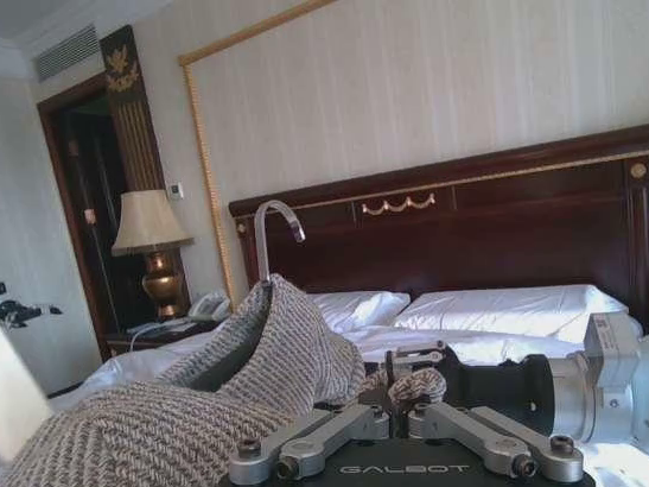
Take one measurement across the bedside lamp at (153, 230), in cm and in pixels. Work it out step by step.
Physical size ≈ 57.0 cm
Edge pixels: (146, 291), (159, 190)
Size in pixels = sqrt((159 - 146)^2 + (291 - 190)^2) = 102 px
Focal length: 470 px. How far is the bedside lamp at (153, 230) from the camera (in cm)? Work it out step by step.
Depth = focal length * physical size / size in pixels = 470 * 57.0 / 102 = 262.6 cm
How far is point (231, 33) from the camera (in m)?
2.332
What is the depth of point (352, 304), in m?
1.936
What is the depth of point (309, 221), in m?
2.295
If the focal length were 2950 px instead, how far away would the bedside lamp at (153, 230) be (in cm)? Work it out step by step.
Depth = focal length * physical size / size in pixels = 2950 * 57.0 / 102 = 1648.5 cm
